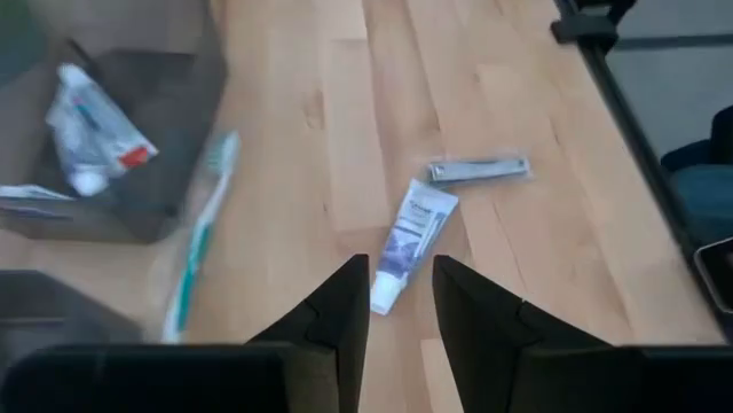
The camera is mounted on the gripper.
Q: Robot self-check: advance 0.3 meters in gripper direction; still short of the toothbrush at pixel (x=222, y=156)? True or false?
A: false
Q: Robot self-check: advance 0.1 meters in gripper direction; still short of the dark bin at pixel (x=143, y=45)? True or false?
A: true
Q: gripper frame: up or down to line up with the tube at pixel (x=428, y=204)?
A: It's down.
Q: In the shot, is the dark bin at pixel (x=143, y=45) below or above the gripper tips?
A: In the shot, the dark bin at pixel (x=143, y=45) is above the gripper tips.
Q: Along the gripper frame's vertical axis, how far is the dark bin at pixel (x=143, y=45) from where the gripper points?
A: Go 0.081 meters up.
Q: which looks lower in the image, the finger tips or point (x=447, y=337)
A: Point (x=447, y=337) is lower in the image.
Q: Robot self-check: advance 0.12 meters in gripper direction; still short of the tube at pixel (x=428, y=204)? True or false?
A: true
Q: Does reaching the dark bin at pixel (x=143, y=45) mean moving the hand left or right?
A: Left for the dark bin at pixel (x=143, y=45).
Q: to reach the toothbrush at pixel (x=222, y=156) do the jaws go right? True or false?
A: false
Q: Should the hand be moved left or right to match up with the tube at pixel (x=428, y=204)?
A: Confirmed: right.
